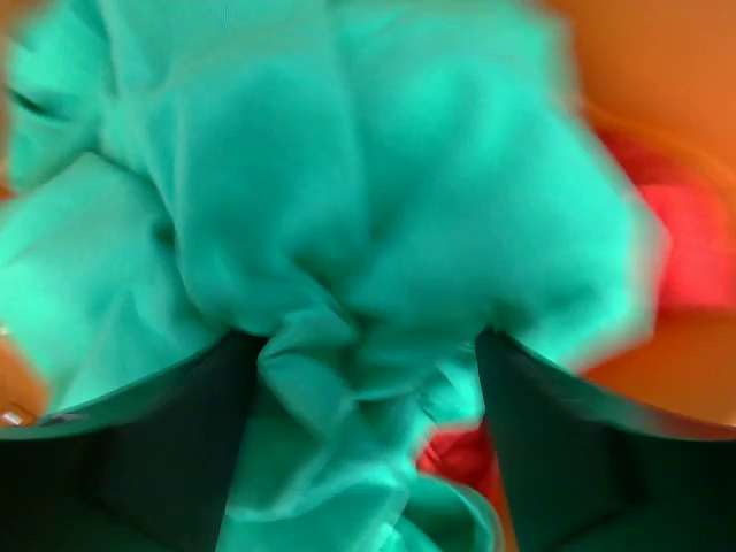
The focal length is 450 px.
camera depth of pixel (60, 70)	6.1 inches
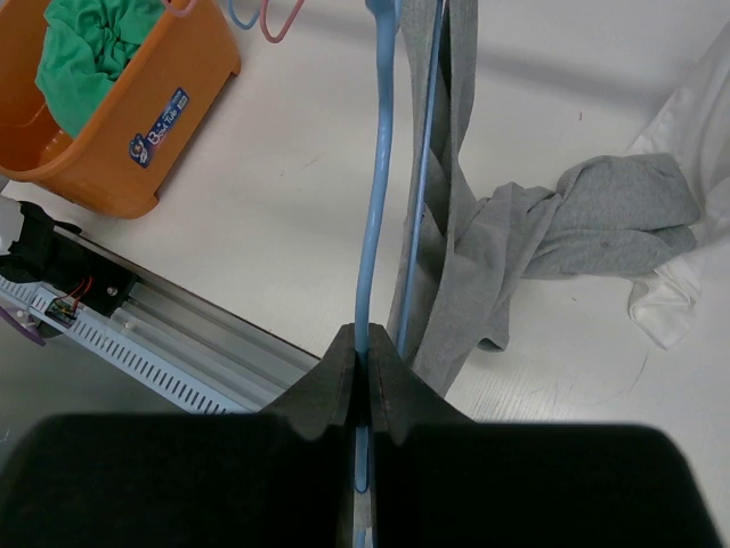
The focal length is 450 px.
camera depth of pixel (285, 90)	26.7 inches
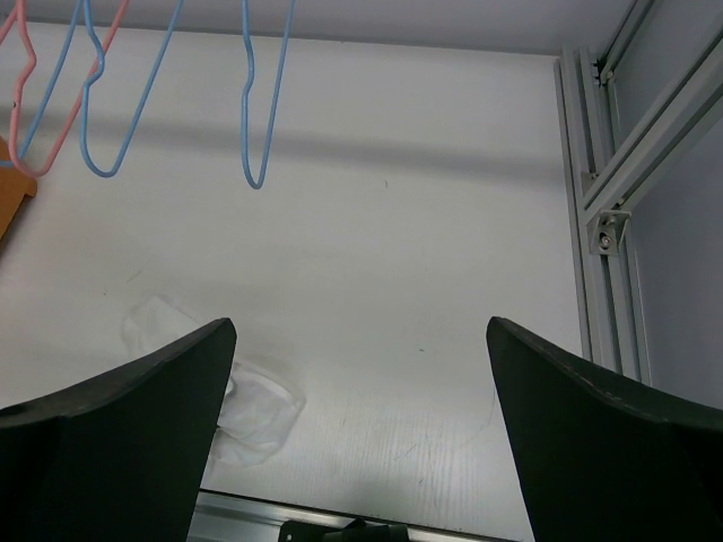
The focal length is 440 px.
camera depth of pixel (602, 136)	24.1 inches
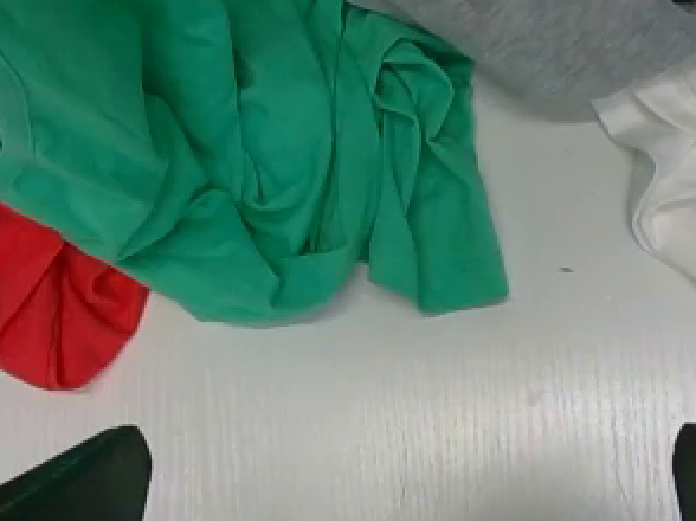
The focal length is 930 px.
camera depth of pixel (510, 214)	16.4 inches
